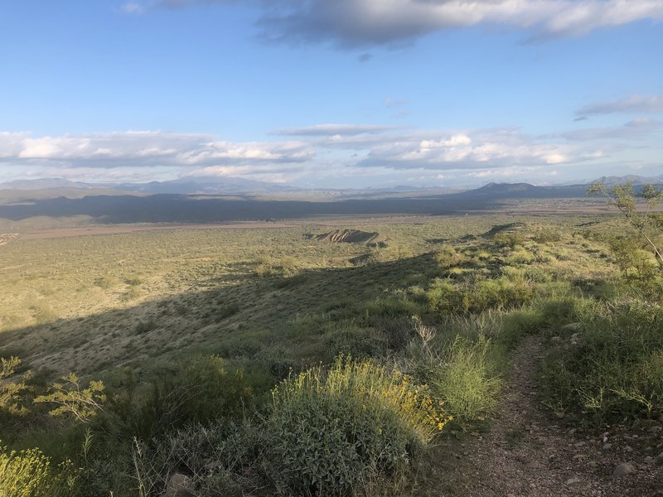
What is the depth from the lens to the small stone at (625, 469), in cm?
352.0
